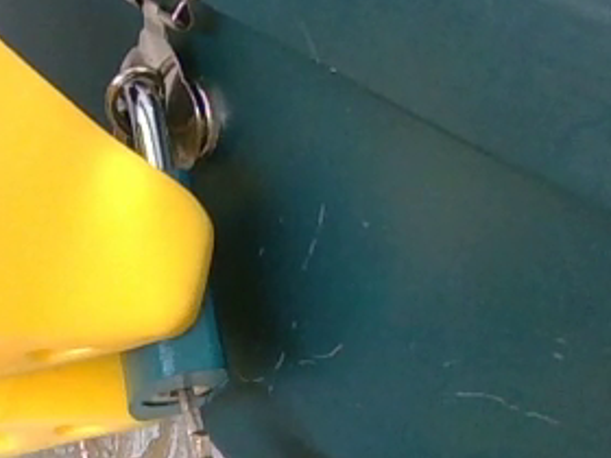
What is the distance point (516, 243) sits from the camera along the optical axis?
0.252ft

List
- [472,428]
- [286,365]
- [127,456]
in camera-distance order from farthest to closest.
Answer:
1. [127,456]
2. [286,365]
3. [472,428]

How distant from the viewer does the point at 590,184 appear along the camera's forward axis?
6.7 centimetres

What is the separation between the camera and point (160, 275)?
0.091 m

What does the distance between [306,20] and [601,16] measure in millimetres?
33

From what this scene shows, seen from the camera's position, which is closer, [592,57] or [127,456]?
[592,57]

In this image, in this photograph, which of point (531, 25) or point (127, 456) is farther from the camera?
point (127, 456)

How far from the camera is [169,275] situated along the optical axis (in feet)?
0.300

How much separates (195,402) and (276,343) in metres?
0.013

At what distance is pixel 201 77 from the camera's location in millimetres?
108

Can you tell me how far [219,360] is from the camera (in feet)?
0.317

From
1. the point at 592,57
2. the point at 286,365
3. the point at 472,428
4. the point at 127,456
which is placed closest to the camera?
the point at 592,57

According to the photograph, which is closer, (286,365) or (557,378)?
(557,378)

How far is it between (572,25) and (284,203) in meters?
0.045

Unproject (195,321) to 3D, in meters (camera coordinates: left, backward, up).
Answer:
(0.013, -0.096, -0.010)

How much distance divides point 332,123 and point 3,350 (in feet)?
0.136

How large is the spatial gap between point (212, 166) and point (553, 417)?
0.174 feet

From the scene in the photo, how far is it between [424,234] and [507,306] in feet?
0.036

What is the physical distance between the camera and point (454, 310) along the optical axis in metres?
0.084

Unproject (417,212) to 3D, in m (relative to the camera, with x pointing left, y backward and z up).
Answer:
(-0.011, -0.085, 0.002)

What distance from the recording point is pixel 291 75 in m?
0.096

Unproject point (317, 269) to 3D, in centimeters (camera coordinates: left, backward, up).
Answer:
(-0.1, -9.9, -0.5)

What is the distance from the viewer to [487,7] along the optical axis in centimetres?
7.0
